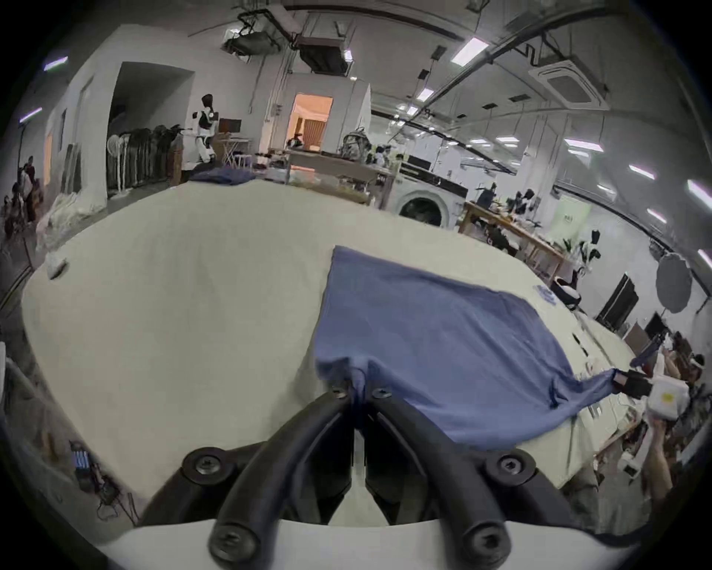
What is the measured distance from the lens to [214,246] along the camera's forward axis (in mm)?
387

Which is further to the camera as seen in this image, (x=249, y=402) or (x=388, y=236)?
(x=388, y=236)

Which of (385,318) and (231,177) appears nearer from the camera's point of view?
(385,318)

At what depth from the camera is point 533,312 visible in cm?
51.4

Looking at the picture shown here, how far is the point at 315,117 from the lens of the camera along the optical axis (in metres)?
4.978

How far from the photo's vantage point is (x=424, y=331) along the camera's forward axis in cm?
36.6

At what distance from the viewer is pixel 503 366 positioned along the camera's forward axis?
333 millimetres

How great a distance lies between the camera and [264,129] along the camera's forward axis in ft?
14.631

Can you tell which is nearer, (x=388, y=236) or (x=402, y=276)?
(x=402, y=276)

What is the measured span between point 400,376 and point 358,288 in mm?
192

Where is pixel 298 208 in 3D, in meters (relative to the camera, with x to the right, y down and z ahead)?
(-0.212, -0.284, 0.724)

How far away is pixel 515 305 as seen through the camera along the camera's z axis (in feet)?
1.654

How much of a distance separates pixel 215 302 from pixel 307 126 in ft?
22.963

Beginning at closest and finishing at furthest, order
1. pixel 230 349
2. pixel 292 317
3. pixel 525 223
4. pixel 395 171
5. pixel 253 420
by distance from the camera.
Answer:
pixel 253 420, pixel 230 349, pixel 292 317, pixel 395 171, pixel 525 223

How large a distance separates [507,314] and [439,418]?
44.6 centimetres

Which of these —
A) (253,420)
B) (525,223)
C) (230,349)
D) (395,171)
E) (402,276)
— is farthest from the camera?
(525,223)

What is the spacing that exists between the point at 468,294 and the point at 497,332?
0.131m

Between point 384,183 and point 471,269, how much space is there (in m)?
1.172

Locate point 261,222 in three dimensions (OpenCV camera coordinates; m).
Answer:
(-0.265, -0.178, 0.540)

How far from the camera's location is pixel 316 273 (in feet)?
1.384

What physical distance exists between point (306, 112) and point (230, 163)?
324.3 cm

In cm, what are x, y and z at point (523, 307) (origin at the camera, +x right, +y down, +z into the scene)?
(51.1, 6.5, 51.3)

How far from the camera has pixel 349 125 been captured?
5.035 metres
